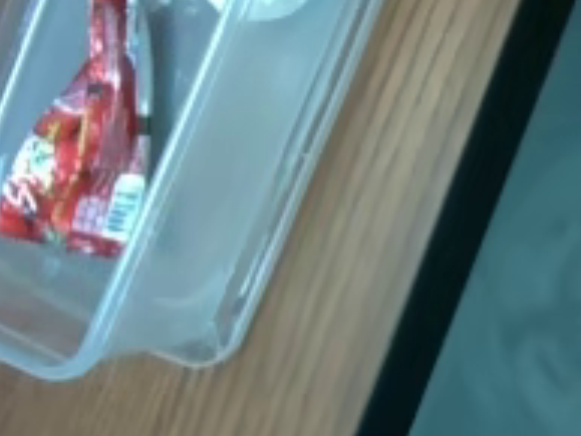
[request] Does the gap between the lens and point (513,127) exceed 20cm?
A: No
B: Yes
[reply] B
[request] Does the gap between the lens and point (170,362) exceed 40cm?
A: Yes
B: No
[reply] A
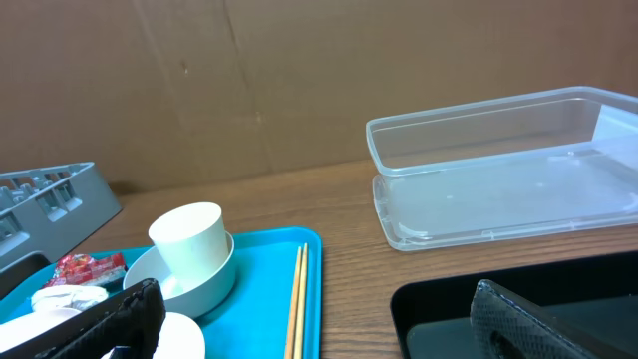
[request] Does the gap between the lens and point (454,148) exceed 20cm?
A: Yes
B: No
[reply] A
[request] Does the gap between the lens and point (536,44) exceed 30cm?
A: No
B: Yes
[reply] B
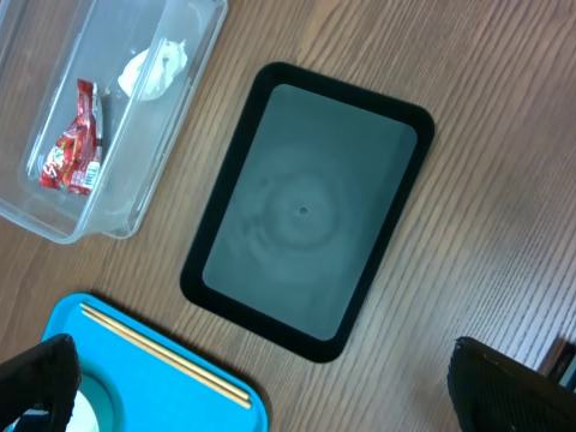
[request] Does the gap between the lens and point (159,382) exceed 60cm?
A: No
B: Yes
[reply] A
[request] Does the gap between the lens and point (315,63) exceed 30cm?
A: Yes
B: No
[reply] A
